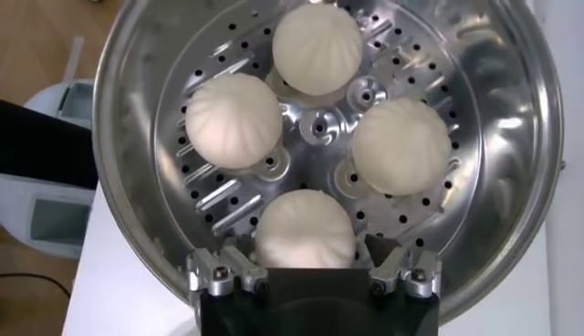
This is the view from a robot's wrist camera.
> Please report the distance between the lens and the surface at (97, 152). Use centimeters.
18.4
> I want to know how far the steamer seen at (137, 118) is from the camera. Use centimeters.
22.4
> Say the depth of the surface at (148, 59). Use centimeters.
23.0
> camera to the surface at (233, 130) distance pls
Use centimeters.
21.5
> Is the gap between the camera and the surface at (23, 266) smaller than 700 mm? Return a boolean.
False
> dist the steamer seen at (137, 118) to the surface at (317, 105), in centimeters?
14.4
